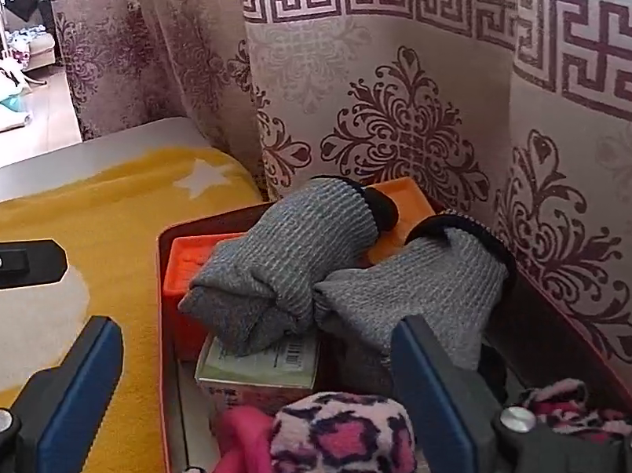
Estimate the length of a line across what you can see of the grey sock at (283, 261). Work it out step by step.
Physical size ≈ 9.5 cm
Endpoints: (220, 340), (349, 181)
Size in the image = sqrt((349 - 220)^2 + (340 - 181)^2) = 205 px
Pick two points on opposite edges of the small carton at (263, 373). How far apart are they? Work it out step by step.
Physical size ≈ 5.3 cm
Endpoints: (195, 375), (316, 372)
Size in the image = sqrt((316 - 195)^2 + (375 - 372)^2) = 121 px
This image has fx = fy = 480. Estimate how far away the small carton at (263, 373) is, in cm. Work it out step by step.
Depth = focal length * physical size / size in the image = 480 * 5.3 / 121 = 21.0 cm
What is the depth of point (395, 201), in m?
0.278
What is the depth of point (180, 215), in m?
0.424
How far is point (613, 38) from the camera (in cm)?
12.8
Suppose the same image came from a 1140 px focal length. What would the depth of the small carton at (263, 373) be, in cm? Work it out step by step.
Depth = focal length * physical size / size in the image = 1140 * 5.3 / 121 = 49.9 cm
